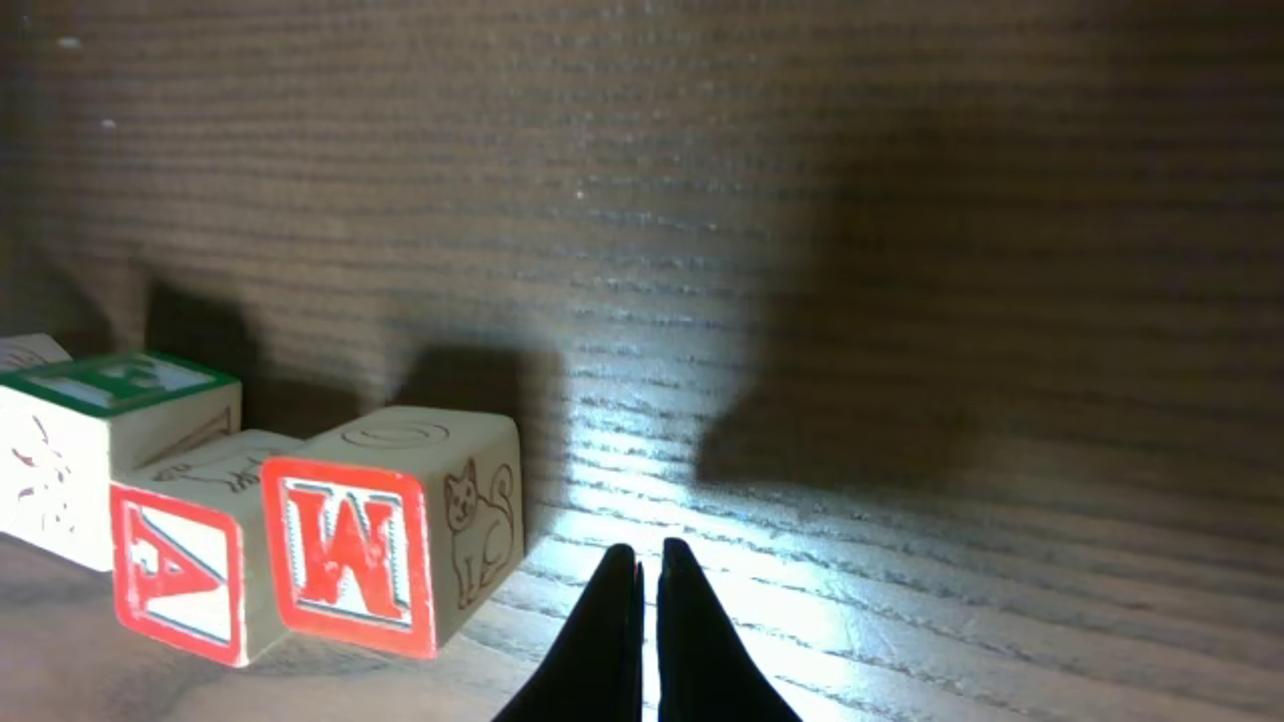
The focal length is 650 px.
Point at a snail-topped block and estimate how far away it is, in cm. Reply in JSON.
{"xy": [394, 498], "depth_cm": 9.4}
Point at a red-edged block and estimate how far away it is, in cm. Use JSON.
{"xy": [346, 518], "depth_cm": 9.7}
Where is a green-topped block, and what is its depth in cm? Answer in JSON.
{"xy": [105, 412], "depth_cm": 11.4}
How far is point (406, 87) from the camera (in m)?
0.113
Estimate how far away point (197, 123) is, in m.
0.128
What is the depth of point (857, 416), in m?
0.102
